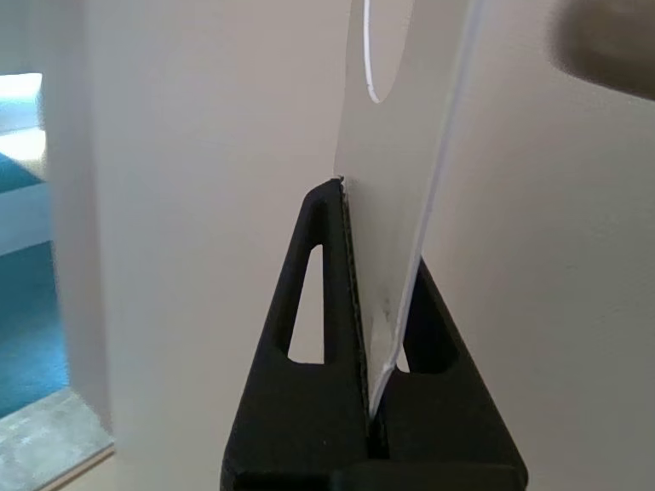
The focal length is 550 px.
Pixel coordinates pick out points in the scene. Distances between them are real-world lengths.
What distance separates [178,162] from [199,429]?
0.319 m

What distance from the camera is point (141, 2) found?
0.518 m

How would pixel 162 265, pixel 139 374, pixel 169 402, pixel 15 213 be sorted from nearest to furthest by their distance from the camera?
pixel 162 265, pixel 169 402, pixel 139 374, pixel 15 213

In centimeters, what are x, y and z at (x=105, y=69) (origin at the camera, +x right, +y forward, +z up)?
(-27.9, 66.2, 22.0)

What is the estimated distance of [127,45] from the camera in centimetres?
57.8

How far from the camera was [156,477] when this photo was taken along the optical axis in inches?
34.24

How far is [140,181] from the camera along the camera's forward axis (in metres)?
0.635

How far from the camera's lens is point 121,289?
818mm

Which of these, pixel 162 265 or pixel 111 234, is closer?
pixel 162 265

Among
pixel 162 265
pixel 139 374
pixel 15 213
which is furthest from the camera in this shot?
pixel 15 213

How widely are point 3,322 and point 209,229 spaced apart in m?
1.342

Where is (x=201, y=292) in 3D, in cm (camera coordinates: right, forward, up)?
(-12.9, 54.9, -4.6)

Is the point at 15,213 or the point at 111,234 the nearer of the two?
the point at 111,234

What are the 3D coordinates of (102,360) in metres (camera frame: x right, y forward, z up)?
(-0.455, 1.084, -0.230)

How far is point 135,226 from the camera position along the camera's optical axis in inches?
27.29

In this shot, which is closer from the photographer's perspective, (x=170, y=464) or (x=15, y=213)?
(x=170, y=464)

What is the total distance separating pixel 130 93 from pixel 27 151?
238.2cm

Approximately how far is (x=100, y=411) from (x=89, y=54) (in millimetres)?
823

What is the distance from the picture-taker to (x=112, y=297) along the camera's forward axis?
884mm

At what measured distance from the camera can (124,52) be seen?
587mm

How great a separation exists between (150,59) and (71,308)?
0.802 metres

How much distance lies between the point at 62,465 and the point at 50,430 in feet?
0.356

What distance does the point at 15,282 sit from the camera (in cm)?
168.2
